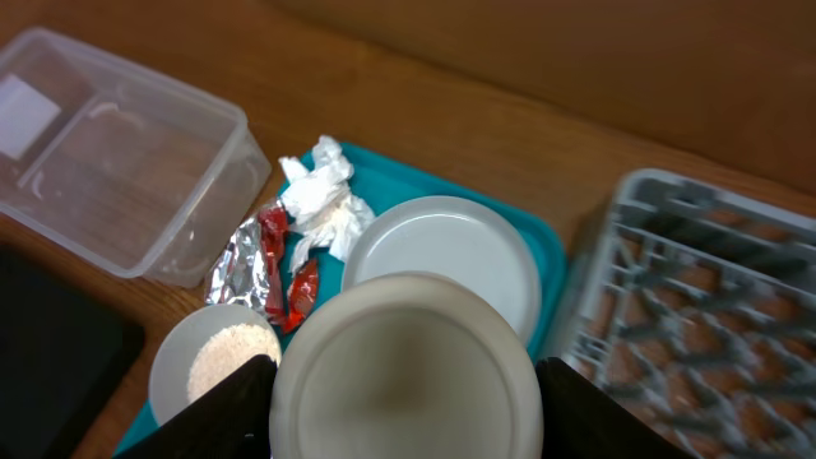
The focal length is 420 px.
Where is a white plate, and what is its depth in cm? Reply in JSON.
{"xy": [440, 235], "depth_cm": 42.3}
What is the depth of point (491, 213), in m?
0.411
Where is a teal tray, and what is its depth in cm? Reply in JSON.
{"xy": [386, 182], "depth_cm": 45.6}
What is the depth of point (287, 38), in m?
0.555
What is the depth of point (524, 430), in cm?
8.0
